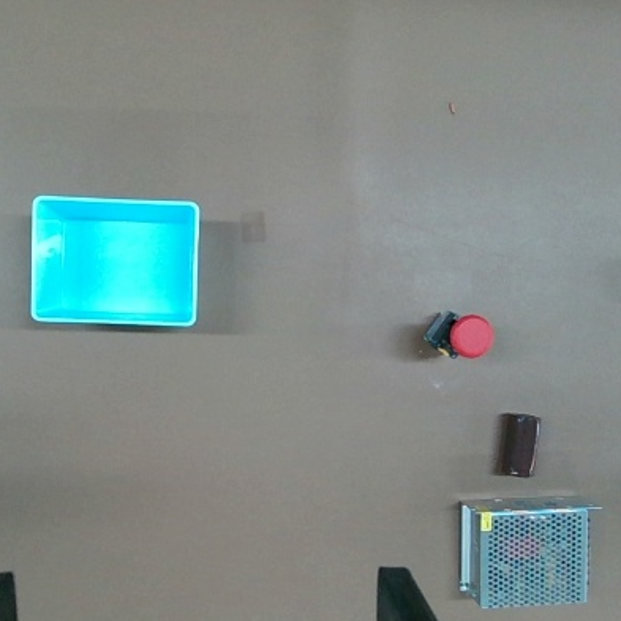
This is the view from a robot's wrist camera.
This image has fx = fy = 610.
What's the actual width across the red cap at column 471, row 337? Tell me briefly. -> For the red cap at column 471, row 337, the width is 4.0 cm.
